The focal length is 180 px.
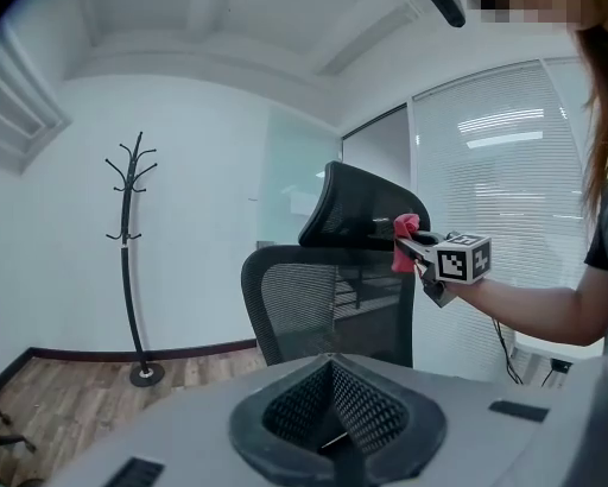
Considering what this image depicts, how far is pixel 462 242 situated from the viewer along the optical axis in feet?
0.756

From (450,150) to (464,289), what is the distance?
4.136 feet

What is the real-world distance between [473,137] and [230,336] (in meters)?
2.531

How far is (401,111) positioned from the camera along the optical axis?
1.313m

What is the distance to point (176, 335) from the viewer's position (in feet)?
4.250

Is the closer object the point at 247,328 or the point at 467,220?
the point at 467,220

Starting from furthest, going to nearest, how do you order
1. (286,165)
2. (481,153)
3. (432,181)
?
(286,165), (432,181), (481,153)

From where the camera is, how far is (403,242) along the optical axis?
36.0cm

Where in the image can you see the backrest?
(324,302)

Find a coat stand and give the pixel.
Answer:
(127, 272)

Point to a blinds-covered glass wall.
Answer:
(502, 181)

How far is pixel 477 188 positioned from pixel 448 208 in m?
0.237

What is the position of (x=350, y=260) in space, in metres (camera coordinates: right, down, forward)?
(0.112, 0.041, 0.418)

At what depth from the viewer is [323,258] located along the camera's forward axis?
0.386 meters

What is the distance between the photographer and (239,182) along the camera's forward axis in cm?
154.4

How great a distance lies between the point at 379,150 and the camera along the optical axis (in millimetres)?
1556

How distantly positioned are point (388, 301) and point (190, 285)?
152.2 centimetres

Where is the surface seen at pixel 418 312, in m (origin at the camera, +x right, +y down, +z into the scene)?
(0.839, 0.505, 1.096)

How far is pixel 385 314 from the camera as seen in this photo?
1.491ft

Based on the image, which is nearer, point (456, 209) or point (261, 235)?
point (456, 209)
